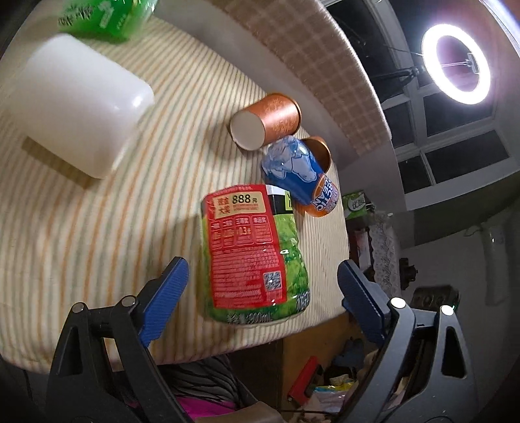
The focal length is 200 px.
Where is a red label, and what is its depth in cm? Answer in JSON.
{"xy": [248, 267], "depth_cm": 12.1}
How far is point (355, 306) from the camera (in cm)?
8.3
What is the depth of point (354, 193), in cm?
84.0
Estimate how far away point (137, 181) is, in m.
0.140
